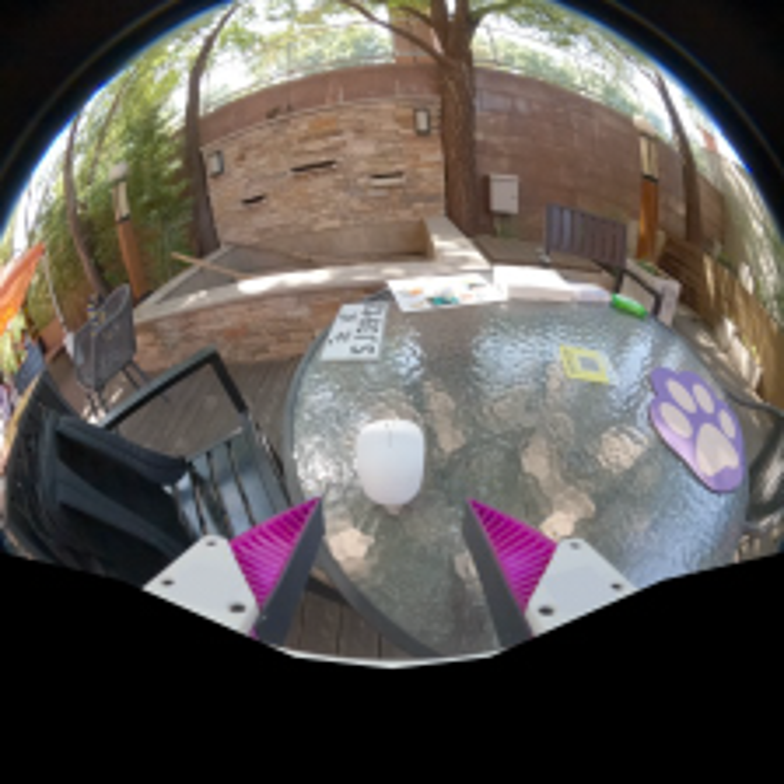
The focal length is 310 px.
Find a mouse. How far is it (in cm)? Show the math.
Location: (390, 453)
Edges: (355, 467), (421, 467)
Apparent size = 421 - 355 = 66 px
Physical size ≈ 5.8 cm
Distance from the camera = focal length * physical size / apparent size = 310 * 5.8 / 66 = 27.2 cm
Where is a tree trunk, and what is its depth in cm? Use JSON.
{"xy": [204, 239], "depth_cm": 272.3}
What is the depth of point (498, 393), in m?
0.353
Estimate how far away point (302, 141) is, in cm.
218.9
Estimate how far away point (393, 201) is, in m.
2.678
